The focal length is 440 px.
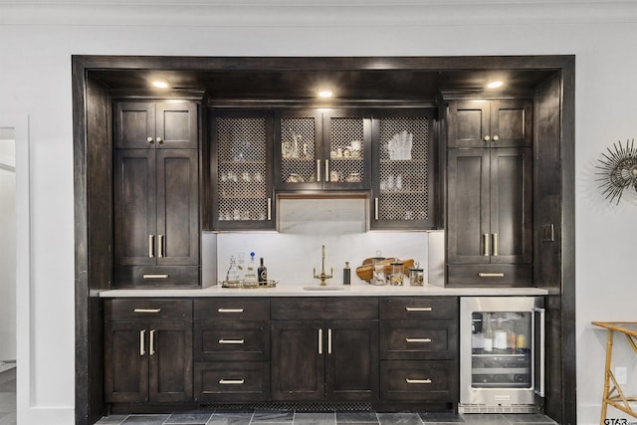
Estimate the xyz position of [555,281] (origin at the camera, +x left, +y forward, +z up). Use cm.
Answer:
(-165, 303, -48)

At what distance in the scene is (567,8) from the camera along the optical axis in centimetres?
289

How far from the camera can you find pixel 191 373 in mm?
3137

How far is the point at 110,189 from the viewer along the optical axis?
329 centimetres

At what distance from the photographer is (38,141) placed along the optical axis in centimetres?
295

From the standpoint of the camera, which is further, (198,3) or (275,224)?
(275,224)

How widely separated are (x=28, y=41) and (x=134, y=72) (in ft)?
2.44

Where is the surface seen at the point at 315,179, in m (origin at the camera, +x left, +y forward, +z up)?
(0.03, 3.54, 0.27)

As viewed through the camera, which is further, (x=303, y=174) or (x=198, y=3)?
(x=303, y=174)

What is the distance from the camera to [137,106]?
3338mm

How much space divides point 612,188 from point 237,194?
2.72 m

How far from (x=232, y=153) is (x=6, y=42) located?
1668mm

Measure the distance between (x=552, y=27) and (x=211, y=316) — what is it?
309cm

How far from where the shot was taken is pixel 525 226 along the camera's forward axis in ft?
10.9

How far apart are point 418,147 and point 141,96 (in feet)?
7.25

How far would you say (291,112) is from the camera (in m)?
3.53

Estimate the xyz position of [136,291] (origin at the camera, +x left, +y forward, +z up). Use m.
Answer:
(1.32, 3.16, -0.57)

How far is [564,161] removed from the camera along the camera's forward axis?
2.94 metres

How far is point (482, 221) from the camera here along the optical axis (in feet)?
11.0

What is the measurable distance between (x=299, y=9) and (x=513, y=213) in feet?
7.11
